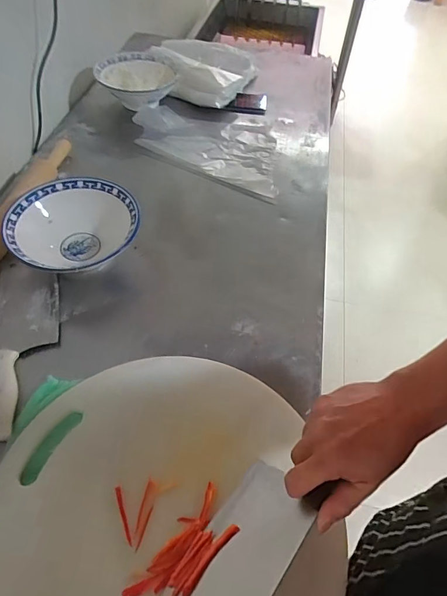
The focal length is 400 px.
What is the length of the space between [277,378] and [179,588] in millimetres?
265

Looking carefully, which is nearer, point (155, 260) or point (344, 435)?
point (344, 435)

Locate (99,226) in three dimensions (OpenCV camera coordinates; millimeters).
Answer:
(-203, -117, 652)

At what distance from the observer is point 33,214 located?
24.15 inches

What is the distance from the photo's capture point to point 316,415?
36.2cm

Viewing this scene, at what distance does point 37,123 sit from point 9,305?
42.6cm

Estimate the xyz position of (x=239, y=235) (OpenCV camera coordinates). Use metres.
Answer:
(0.029, -0.112, 0.706)

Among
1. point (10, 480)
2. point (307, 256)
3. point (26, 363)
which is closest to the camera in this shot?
point (10, 480)

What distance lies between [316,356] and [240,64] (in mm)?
821

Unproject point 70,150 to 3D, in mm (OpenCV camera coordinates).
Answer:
(-309, -297, 803)

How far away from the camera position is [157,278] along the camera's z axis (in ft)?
2.111

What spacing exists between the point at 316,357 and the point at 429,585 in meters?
0.282

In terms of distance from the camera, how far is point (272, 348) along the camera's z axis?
0.569 metres

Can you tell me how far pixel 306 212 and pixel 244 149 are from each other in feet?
0.711

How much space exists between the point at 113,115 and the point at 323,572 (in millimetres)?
921

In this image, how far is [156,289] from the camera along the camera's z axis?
2.092ft

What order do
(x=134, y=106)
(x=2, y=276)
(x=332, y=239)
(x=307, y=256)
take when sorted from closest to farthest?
(x=2, y=276) → (x=307, y=256) → (x=134, y=106) → (x=332, y=239)

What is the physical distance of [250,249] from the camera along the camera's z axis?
692 millimetres

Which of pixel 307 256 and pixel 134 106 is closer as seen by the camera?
pixel 307 256

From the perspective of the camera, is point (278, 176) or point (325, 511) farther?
point (278, 176)

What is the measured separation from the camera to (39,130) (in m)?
0.800

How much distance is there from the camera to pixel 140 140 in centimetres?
83.4

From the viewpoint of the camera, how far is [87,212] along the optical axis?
25.66 inches
